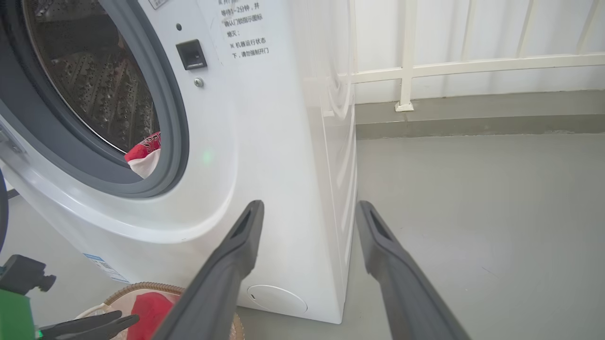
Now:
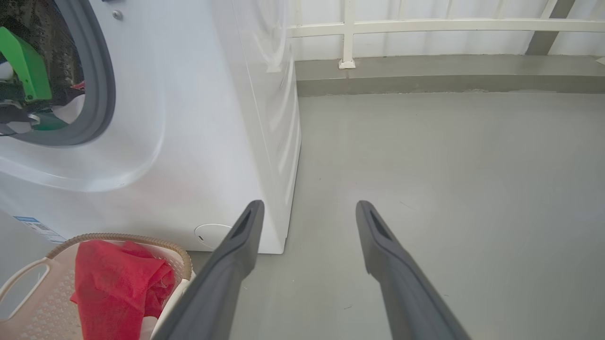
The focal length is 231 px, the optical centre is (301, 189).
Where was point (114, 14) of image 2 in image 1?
[196, 82]
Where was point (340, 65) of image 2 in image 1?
[397, 108]
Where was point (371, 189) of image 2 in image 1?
[444, 247]
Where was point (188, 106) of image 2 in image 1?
[262, 169]
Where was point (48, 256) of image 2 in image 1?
[106, 302]
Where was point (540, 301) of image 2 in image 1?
out of view
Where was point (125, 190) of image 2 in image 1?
[186, 243]
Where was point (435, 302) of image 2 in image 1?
on the gripper
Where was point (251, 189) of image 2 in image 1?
[316, 254]
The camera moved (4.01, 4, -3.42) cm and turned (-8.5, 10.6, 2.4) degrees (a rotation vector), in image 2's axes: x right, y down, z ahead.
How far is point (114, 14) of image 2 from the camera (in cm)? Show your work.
In image 1: (196, 82)
Lens distortion: too large to triangulate
Estimated depth ~ 20.8 cm
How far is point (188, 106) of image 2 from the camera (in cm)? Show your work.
In image 1: (262, 169)
Lens distortion: small
Without the rotation = (262, 169) rotated by (8.5, -10.6, -2.4) degrees = (213, 134)
Shift in y = 134 - 106 = 28 px
Pixels from centre = 134 - 189 = -55 px
Depth = (focal length * move down - pixels from centre * move ahead) / shift = (231 * 4 - (-55) * (-3.42)) / 28 = (924 - 188.1) / 28 = 735.9 / 28 = 26.3 cm
